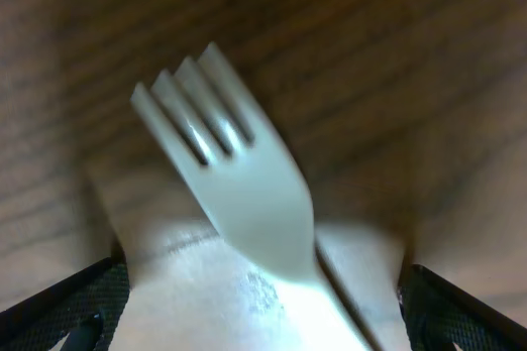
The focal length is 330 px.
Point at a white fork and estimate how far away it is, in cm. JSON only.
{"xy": [198, 108], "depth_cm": 7.9}
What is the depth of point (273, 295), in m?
0.100
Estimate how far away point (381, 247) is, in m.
0.094
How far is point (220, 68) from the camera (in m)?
0.076
